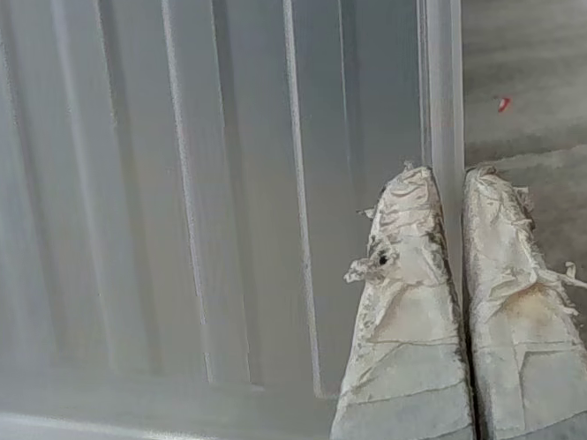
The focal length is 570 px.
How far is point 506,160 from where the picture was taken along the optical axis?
1.11 meters

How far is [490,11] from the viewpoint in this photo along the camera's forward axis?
1630mm

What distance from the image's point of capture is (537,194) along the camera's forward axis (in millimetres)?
1027

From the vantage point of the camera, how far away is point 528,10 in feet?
5.25

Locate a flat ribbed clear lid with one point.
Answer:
(98,167)

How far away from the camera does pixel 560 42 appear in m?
1.43

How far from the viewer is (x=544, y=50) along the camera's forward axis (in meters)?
1.42

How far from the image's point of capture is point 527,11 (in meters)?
1.59

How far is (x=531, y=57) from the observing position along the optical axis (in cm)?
140.3
